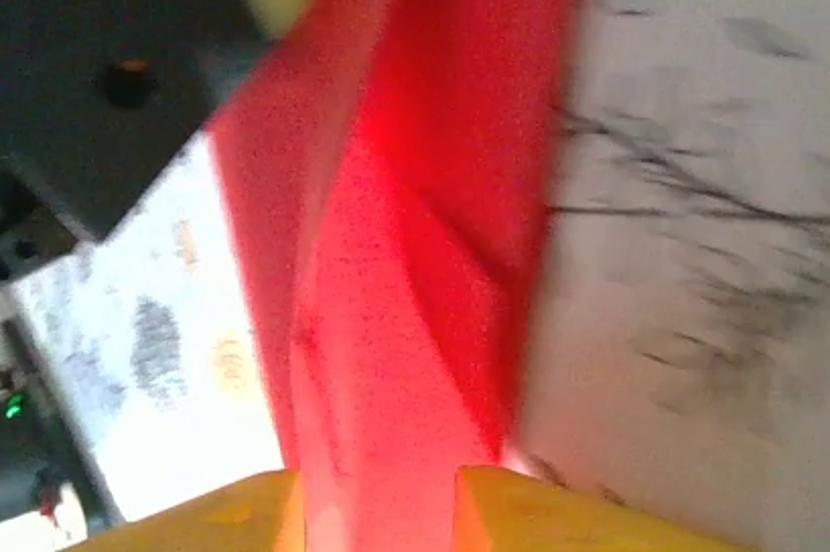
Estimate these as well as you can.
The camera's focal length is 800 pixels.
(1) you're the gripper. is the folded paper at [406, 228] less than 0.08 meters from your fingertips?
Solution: Yes.
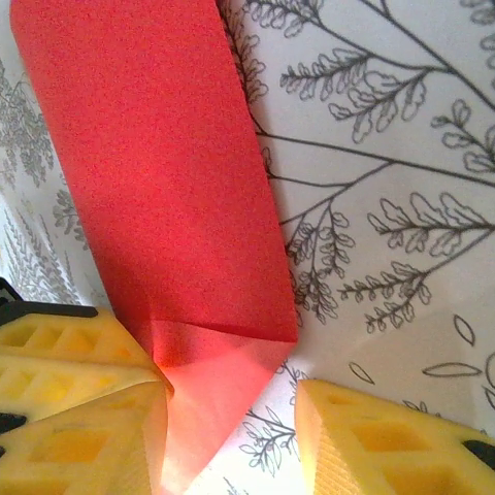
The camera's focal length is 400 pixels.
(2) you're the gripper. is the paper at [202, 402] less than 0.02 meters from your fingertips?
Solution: No.
